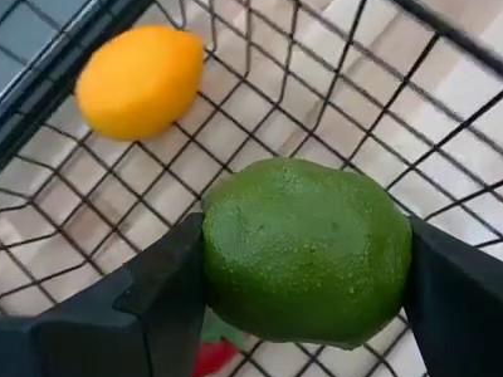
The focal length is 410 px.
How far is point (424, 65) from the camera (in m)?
0.25
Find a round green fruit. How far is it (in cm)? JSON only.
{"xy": [308, 250], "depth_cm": 8.3}
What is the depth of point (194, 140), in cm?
26.0
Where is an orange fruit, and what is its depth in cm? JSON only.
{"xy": [140, 81], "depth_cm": 21.6}
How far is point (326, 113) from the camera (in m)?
0.26
